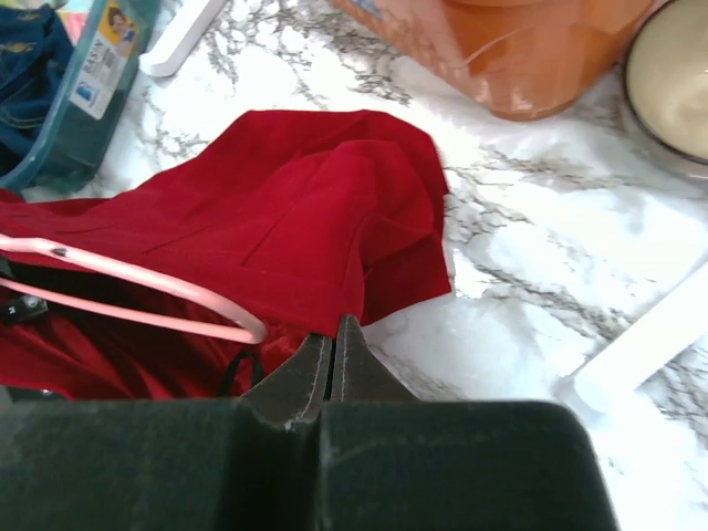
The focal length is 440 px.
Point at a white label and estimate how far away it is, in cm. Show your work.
Position in the image: (104, 65)
Edge pixels: (85, 111), (112, 44)
Size in the image = sqrt((112 - 85)**2 + (111 - 44)**2) = 72 px
Physical size ~ 8.3 cm
Distance from the camera = focal length * physical size / size in the image = 440 * 8.3 / 72 = 50.7 cm
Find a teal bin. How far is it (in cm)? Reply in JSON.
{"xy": [64, 157], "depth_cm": 47.6}
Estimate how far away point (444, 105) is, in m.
0.387
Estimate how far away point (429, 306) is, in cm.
35.4
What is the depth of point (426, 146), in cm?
37.5
